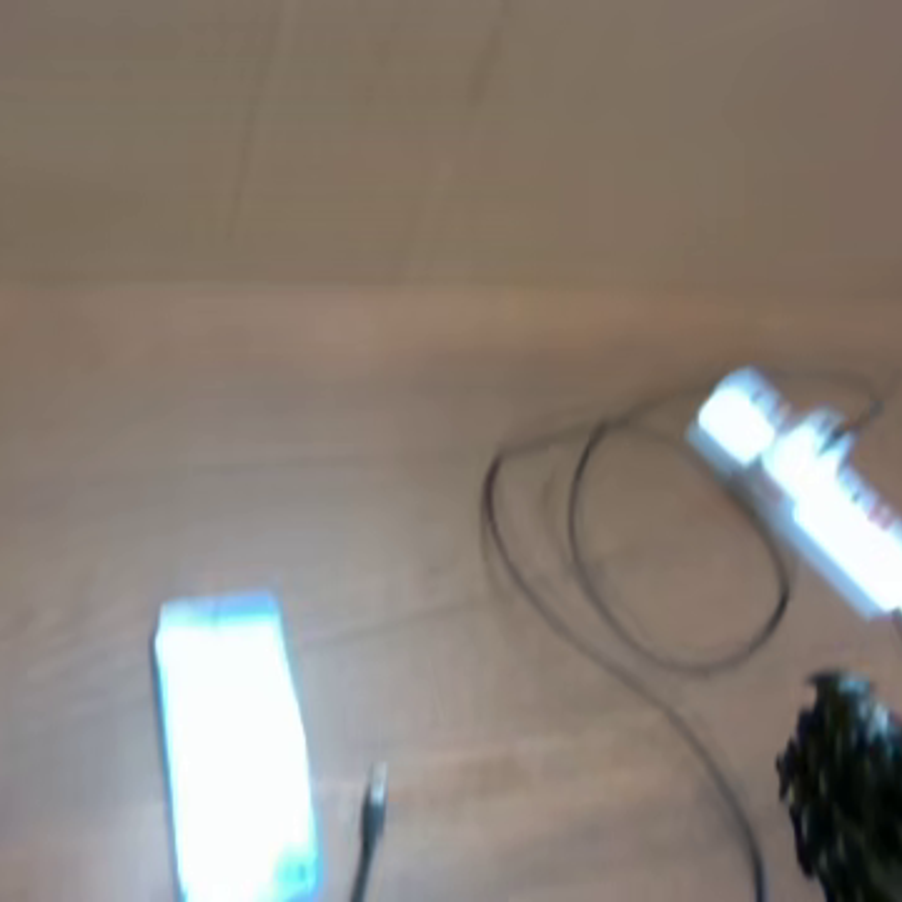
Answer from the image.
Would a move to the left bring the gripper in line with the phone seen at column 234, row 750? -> yep
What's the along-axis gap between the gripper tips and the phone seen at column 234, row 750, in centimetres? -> 26.4 centimeters
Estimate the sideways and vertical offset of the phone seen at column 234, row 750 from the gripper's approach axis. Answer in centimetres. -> left by 6.5 centimeters, down by 27.8 centimeters
